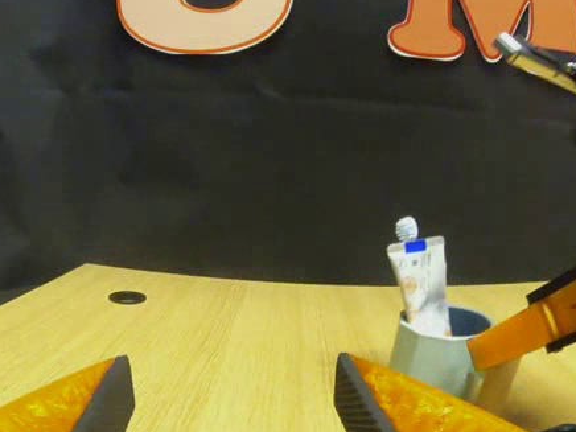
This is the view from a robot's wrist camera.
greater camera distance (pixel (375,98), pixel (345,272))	pixel (345,272)
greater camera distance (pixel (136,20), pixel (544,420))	pixel (136,20)
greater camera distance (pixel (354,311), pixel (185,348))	pixel (354,311)
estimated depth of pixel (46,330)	47.2 centimeters
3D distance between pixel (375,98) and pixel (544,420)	54.3 centimeters
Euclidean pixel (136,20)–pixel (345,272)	56.8 centimeters
